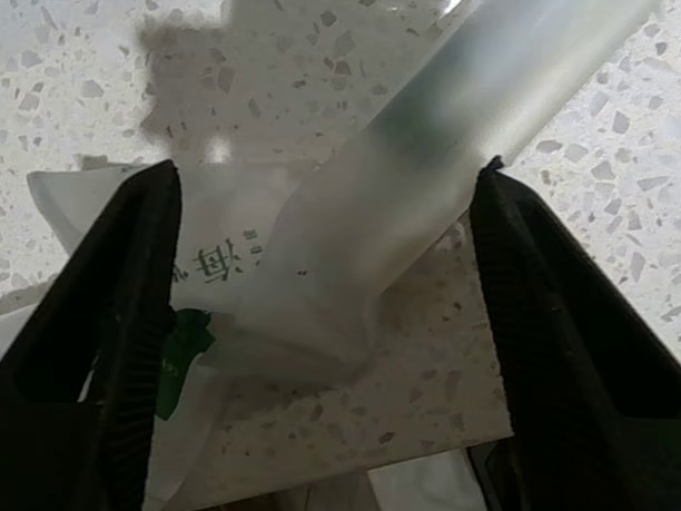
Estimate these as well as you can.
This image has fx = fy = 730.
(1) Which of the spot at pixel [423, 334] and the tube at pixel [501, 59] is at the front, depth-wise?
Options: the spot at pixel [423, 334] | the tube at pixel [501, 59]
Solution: the tube at pixel [501, 59]
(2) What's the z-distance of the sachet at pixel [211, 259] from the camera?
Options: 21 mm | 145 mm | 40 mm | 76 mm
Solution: 145 mm
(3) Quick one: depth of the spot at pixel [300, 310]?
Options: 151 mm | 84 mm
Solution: 151 mm
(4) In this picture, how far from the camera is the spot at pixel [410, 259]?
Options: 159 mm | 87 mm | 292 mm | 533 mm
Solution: 159 mm
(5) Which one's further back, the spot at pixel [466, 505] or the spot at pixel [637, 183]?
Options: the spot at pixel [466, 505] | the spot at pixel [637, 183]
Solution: the spot at pixel [466, 505]
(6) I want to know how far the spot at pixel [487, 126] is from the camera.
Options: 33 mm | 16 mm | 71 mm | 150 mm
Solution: 150 mm
